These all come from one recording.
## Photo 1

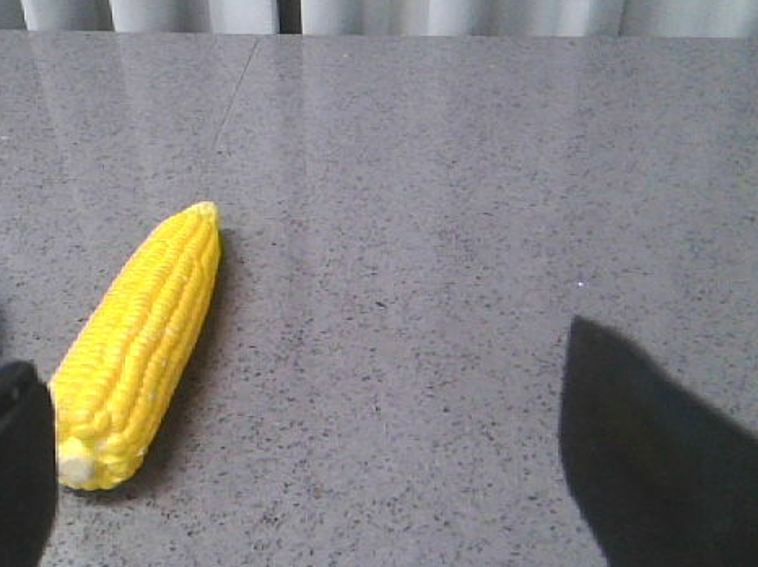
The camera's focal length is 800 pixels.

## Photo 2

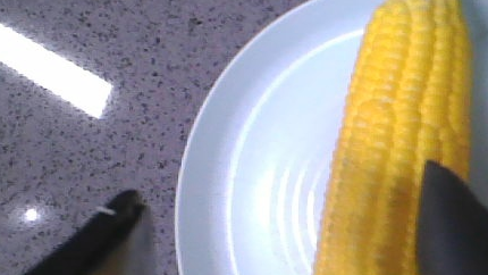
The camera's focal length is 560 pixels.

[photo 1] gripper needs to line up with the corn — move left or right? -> left
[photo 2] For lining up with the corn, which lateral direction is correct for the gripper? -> right
